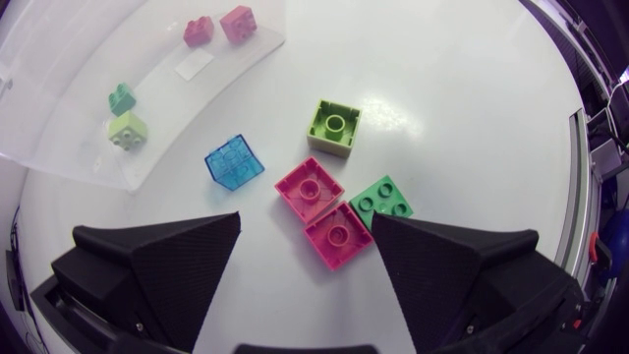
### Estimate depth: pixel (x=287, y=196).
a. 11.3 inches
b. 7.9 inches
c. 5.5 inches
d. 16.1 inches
c

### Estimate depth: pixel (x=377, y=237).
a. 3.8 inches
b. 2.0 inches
a

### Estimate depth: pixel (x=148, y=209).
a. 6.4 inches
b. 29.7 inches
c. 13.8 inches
a

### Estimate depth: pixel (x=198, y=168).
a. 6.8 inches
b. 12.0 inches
a

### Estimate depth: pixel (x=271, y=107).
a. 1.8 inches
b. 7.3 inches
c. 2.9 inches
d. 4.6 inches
b

